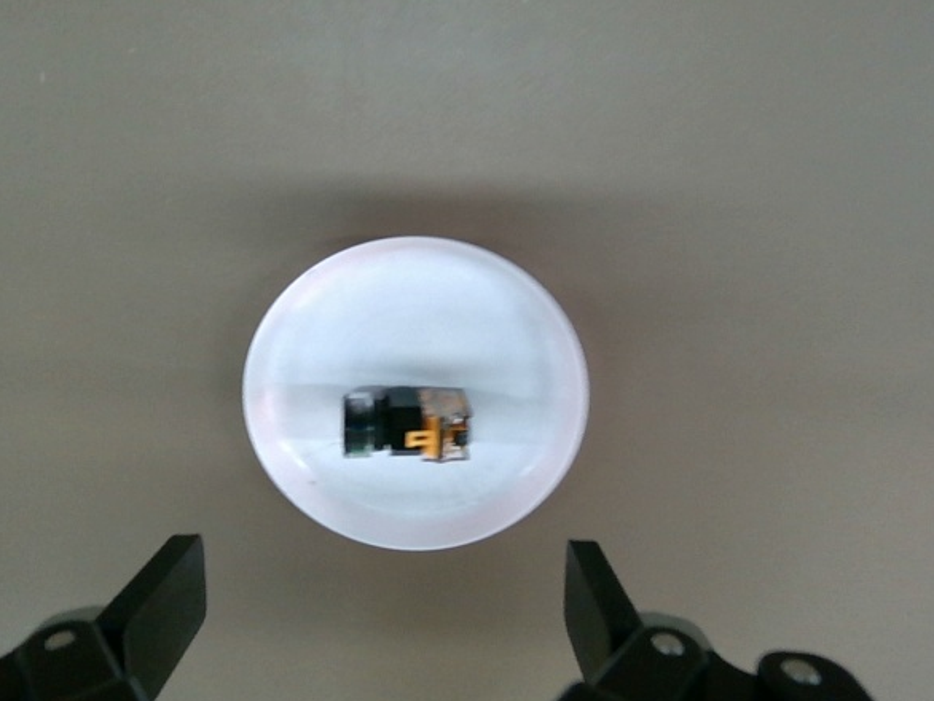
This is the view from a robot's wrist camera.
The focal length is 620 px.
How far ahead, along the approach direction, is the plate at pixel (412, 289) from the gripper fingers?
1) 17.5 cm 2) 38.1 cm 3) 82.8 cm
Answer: 1
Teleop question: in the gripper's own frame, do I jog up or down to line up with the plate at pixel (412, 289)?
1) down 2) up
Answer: 2
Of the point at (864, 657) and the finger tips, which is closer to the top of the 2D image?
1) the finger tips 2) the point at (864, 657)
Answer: 1
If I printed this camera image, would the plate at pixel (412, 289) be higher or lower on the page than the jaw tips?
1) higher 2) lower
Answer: 1
